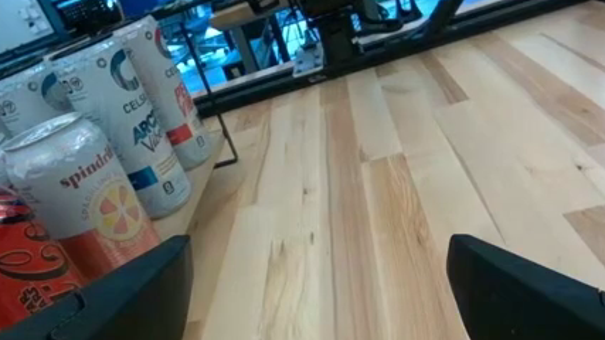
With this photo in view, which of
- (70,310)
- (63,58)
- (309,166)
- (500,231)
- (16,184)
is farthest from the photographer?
(309,166)

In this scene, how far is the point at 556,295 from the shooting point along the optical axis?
75 mm

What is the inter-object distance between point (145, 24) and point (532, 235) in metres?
0.345

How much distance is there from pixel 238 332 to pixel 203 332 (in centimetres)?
2.8

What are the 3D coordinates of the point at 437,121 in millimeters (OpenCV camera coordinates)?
(140, -51, 489)

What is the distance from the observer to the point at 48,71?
1.231ft

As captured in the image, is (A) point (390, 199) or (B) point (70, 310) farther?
(A) point (390, 199)

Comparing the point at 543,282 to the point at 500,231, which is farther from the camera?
the point at 500,231

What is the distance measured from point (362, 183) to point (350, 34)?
340mm

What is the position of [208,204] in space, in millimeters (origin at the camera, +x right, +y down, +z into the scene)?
(-101, 37, 489)

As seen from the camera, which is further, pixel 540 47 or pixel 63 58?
pixel 540 47

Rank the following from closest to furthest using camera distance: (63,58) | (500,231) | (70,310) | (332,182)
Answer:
1. (70,310)
2. (500,231)
3. (63,58)
4. (332,182)

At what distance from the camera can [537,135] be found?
408 millimetres

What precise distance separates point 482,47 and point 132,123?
473 millimetres

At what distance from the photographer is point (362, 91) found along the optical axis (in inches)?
24.71

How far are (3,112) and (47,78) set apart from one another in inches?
1.74

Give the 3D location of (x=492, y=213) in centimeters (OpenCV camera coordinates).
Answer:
(13.8, 3.2, 34.1)

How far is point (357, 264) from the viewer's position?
1.112ft

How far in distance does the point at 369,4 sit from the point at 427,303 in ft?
1.774

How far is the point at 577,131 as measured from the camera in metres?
0.396

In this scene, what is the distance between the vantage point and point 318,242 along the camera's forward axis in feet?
1.230

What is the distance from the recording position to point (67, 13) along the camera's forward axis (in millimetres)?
3128

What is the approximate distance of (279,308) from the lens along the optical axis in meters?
0.323
